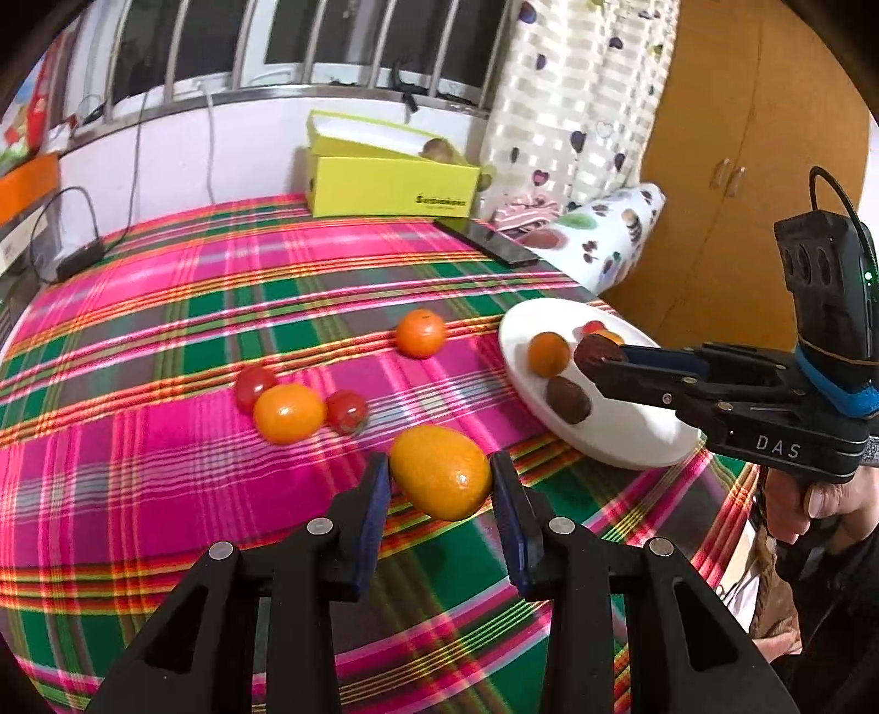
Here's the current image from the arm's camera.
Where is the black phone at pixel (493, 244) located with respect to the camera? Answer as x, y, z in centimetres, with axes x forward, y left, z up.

(44.5, -7.5, 18.0)

